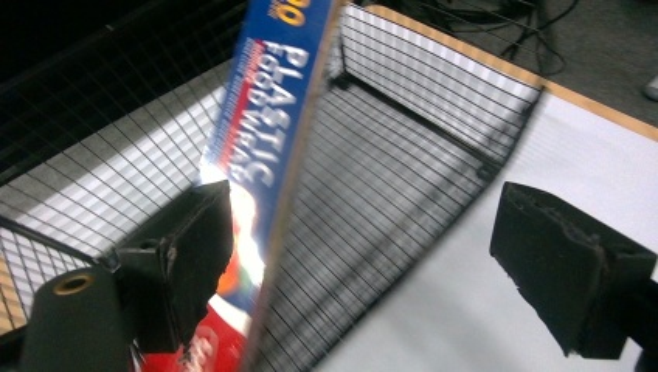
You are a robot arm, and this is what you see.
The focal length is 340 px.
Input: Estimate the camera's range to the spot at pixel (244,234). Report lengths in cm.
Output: From the viewpoint of this photo, the spot at pixel (244,234) is 18.6 centimeters away.
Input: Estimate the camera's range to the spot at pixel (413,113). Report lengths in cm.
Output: From the viewpoint of this photo, the spot at pixel (413,113) is 34.4 centimeters away.
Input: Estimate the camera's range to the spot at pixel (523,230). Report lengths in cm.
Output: From the viewpoint of this photo, the spot at pixel (523,230) is 8.2 centimeters away.
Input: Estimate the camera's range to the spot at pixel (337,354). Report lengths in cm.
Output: From the viewpoint of this photo, the spot at pixel (337,354) is 24.1 centimeters away.
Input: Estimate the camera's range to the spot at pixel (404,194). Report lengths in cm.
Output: From the viewpoint of this photo, the spot at pixel (404,194) is 29.9 centimeters away.
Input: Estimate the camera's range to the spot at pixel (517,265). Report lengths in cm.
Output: From the viewpoint of this photo, the spot at pixel (517,265) is 8.5 centimeters away.
